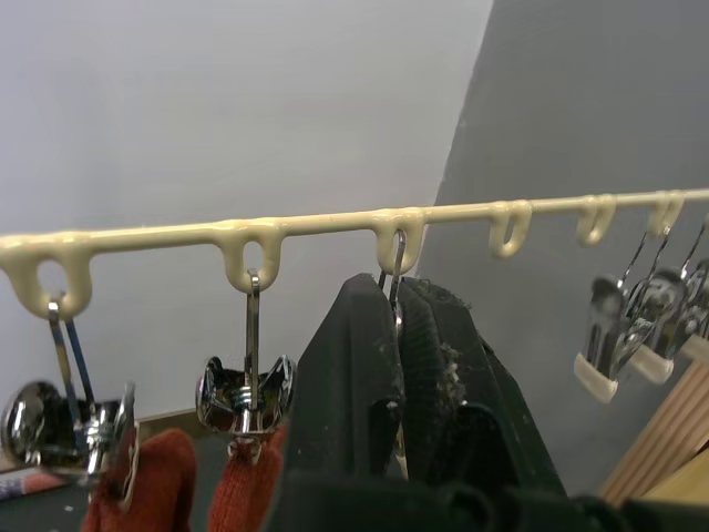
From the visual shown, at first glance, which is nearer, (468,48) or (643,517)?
(643,517)

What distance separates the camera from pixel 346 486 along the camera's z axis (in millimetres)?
48

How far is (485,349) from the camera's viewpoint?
0.072 metres

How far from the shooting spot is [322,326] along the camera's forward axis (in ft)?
0.272

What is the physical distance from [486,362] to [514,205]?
81 millimetres

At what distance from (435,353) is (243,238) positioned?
0.058 m

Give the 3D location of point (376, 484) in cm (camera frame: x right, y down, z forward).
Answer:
(0.2, 2.5, 4.9)

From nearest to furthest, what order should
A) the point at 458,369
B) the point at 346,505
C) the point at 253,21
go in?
the point at 346,505
the point at 458,369
the point at 253,21

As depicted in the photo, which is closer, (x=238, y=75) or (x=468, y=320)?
(x=468, y=320)

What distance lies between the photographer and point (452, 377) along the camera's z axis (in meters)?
0.066

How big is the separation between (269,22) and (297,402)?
0.635 meters

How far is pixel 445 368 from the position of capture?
67mm

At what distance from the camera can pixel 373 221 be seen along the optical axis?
112 mm

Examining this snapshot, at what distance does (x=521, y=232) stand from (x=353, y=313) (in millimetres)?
86

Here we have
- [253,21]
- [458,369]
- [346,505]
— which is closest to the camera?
[346,505]

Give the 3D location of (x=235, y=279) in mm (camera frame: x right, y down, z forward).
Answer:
(-31, 4, 113)

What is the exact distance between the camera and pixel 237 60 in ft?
1.953

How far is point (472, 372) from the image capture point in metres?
0.066

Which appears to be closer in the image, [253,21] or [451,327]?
[451,327]

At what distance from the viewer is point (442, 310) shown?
0.257 feet

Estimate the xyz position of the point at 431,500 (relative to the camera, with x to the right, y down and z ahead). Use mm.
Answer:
(9, 27, 48)

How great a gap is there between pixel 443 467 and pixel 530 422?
0.014m
